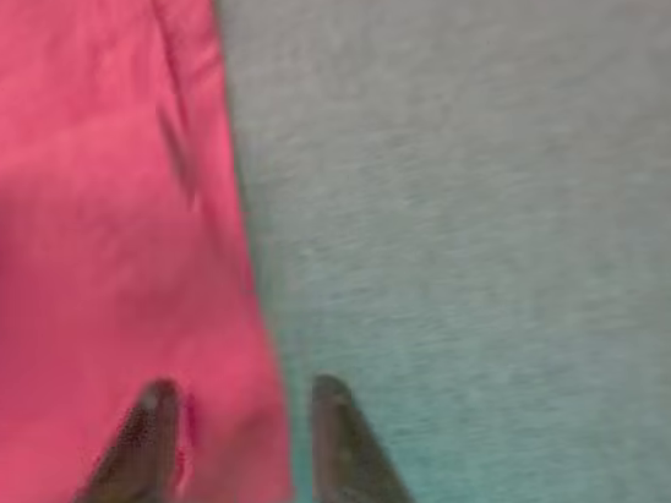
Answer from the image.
From where this photo was taken, how far away is the surface at (621, 371), in m? Reply in plain English.
From the look of it, the surface at (621, 371) is 0.134 m from the camera.
Are the camera and the surface at (496, 148) more than 0.3 m apart?
No
What depth does the camera see the surface at (547, 85) at, in m? Reply in plain English.
The distance from the camera to the surface at (547, 85) is 0.149 m.
How far is the surface at (238, 76) from me, looking through this camera, in m? Reply in plain English.
The image puts the surface at (238, 76) at a depth of 0.145 m.
At what distance from the camera does the surface at (381, 12) appear, in m? Reply in plain English.
The surface at (381, 12) sits 0.151 m from the camera.
How far does the camera sit from the surface at (492, 108), in m? Reply in plain English.
The depth at the surface at (492, 108) is 0.146 m.
Does the surface at (666, 457) lie beyond 0.32 m of the camera?
No
Next, the distance between the surface at (496, 148) and the surface at (621, 371). In m, please. Reply in plain English.
Taking depth into account, the surface at (496, 148) and the surface at (621, 371) are 0.054 m apart.
